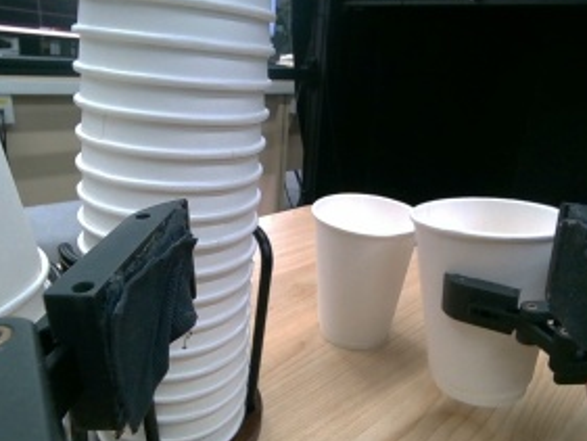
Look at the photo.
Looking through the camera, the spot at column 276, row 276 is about 0.48 metres away.
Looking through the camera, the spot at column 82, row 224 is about 0.21 metres away.
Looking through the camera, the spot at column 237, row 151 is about 0.19 metres away.
